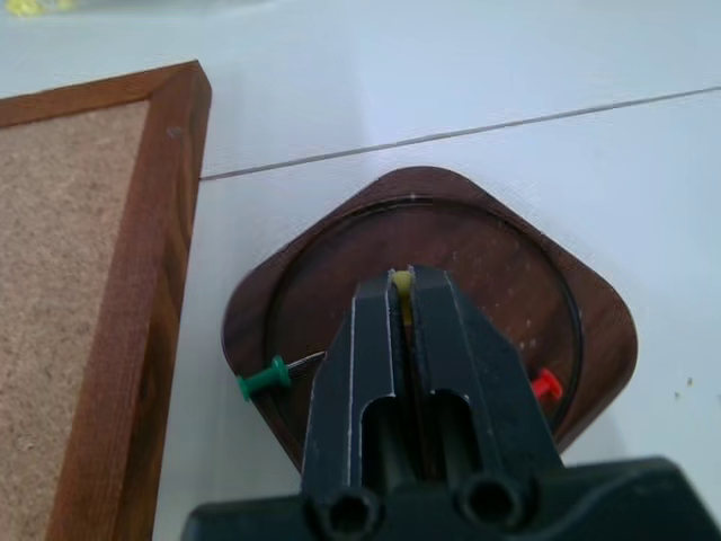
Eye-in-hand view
<question>Depth-wise, the spot at pixel x=621, y=135 or the spot at pixel x=127, y=510: which comes first?</question>
<answer>the spot at pixel x=127, y=510</answer>
<question>If I'm looking through this camera, how far away is the spot at pixel x=194, y=103? Use inches.</question>
<answer>around 8.2 in</answer>
<question>How far off is the spot at pixel x=552, y=165 from whoever took this picture? Use inches.</question>
<answer>around 7.3 in</answer>
